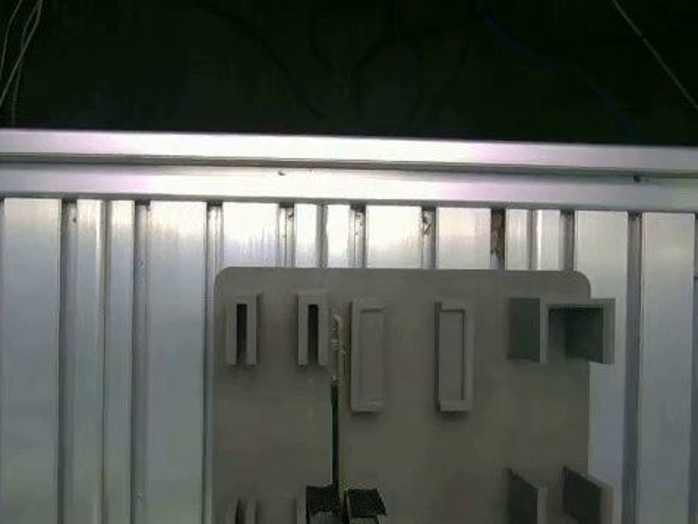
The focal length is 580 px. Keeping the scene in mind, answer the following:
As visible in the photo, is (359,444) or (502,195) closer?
(359,444)

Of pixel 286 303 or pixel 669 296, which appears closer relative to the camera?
pixel 286 303

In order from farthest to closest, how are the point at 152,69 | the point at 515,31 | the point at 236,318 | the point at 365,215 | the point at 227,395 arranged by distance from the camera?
the point at 515,31 → the point at 152,69 → the point at 365,215 → the point at 227,395 → the point at 236,318

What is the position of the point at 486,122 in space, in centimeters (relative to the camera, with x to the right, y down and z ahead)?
(27.6, -28.2, 121.4)

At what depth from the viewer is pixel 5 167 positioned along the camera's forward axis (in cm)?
30.6

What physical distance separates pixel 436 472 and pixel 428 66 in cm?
102.7

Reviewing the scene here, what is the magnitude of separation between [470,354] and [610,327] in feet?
0.226

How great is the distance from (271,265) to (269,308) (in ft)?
0.080

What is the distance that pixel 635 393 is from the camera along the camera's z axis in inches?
13.38

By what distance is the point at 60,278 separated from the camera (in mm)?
307

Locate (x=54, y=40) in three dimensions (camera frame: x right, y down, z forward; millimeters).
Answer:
(-582, -440, 1118)

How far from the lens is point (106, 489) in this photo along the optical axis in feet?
0.995

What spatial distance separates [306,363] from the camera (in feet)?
0.955

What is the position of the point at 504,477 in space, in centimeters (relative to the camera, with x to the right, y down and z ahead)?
(8.5, 11.9, 32.1)

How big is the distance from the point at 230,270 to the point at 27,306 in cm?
11.4

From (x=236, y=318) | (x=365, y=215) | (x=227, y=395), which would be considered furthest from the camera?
(x=365, y=215)

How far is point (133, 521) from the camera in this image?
0.999ft

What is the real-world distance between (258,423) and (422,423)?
89 mm

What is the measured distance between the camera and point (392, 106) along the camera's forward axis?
1.192 m

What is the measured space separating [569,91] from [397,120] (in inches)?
14.32

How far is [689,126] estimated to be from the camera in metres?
1.265

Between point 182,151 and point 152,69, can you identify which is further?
point 152,69

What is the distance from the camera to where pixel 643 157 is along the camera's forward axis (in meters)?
0.346
